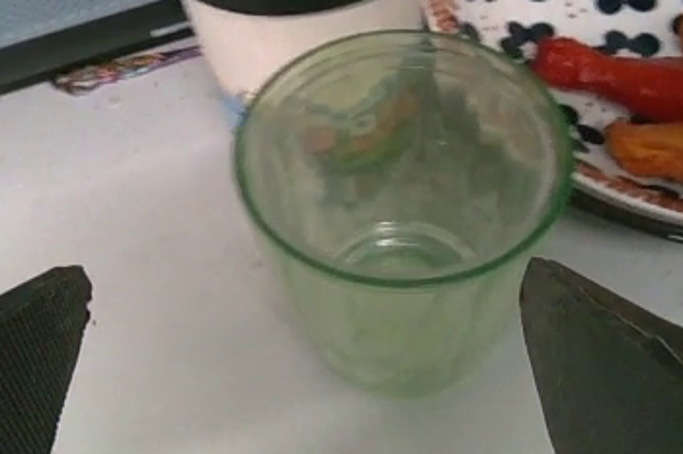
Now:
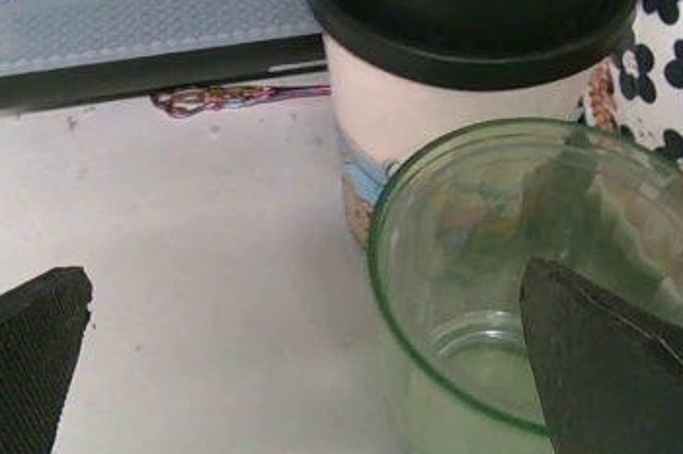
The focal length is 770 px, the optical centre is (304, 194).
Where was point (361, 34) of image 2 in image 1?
out of view
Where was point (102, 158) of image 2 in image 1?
[13, 144]
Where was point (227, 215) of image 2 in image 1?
[136, 173]
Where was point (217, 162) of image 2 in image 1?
[120, 129]
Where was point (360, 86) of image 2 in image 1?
[219, 23]
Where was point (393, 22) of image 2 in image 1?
out of view
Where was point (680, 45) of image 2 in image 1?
out of view
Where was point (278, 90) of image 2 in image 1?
[167, 55]
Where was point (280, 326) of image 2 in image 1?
[197, 259]
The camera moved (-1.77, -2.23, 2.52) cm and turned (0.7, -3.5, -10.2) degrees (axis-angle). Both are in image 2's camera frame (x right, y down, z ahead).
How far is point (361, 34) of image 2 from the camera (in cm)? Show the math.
Same point in image 1: out of view, so can't triangulate
Depth by eye: about 19.0 cm
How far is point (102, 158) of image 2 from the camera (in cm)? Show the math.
Same point in image 1: (13, 144)
Lens distortion: small
With the camera's turn undone = (13, 144) rotated by (-0.7, 3.5, 10.2) degrees = (78, 109)
Parallax in y = 109 - 158 = -49 px
Pixels from centre = 109 - 194 = -85 px
Depth = (focal length * move down - pixels from centre * move ahead) / parallax = (770 * (-2.23) - (-85) * 2.52) / (-49) = (-1717.1 - (-214.2)) / (-49) = -1502.9 / (-49) = 30.7 cm
